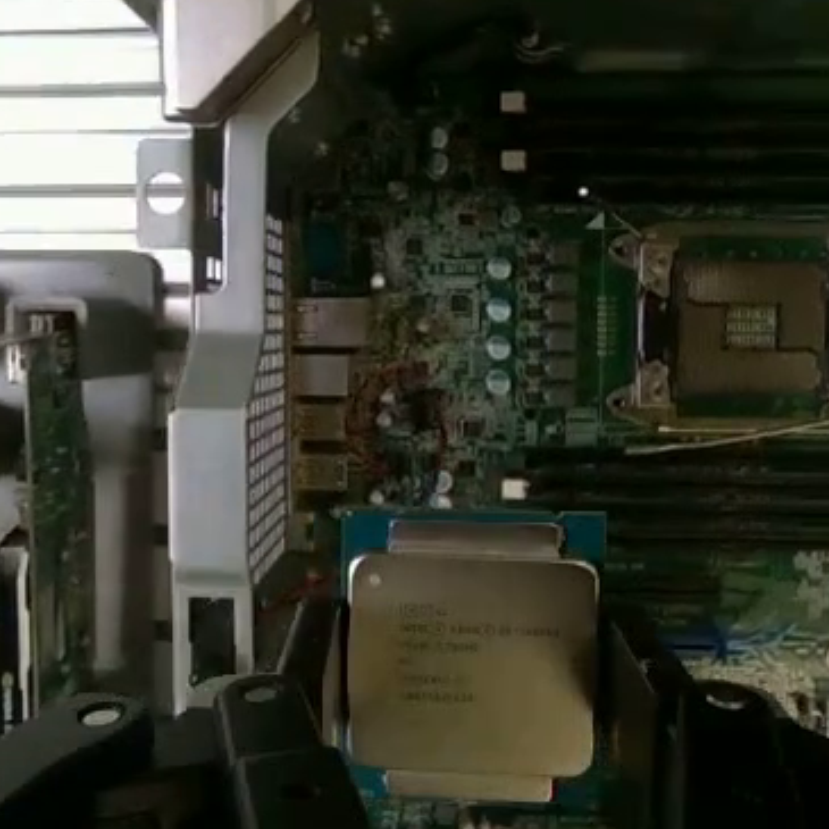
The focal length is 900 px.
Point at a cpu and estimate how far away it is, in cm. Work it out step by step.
Location: (473, 664)
Opposite edges: (460, 778), (471, 517)
Size in the image = sqrt((471 - 460)^2 + (778 - 517)^2) = 261 px
Physical size: about 4.1 cm
Distance from the camera = focal length * physical size / size in the image = 900 * 4.1 / 261 = 14.1 cm
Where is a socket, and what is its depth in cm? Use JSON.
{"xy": [746, 328], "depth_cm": 32.2}
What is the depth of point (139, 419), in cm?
35.9
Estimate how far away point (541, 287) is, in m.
0.328
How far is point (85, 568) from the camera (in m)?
0.334
